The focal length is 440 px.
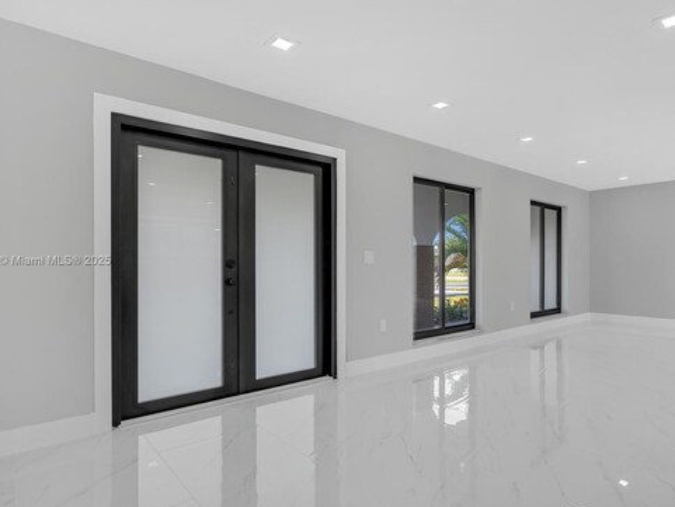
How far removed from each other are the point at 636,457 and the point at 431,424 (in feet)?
3.96

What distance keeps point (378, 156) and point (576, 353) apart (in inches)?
130

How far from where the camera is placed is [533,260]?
7.25 m

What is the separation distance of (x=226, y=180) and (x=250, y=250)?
0.59 metres

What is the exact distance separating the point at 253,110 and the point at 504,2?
2.15 metres

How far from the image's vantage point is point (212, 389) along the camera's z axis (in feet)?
11.6

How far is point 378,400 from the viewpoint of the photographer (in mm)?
3436

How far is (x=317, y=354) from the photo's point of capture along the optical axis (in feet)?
13.6

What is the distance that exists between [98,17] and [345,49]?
1442 mm

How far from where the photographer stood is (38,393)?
280cm

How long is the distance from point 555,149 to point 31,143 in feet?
16.5

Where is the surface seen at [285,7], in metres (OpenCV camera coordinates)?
(-0.28, -1.36, 2.47)

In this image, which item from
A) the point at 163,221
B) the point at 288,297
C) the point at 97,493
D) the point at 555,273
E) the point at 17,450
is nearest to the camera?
the point at 97,493

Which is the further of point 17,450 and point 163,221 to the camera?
point 163,221

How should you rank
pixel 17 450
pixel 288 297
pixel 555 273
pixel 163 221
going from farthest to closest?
pixel 555 273 > pixel 288 297 > pixel 163 221 > pixel 17 450

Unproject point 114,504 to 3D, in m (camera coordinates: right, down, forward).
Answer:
(-1.00, 1.14, 2.07)

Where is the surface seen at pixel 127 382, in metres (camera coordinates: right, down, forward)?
(-1.44, 0.89, 3.15)

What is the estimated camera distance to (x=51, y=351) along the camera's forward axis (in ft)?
9.32

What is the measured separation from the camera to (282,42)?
2.84 metres

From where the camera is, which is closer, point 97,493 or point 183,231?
point 97,493

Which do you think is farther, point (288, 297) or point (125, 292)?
point (288, 297)

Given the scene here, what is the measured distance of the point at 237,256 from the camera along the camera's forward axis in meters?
3.64

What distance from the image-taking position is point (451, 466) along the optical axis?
2.27m
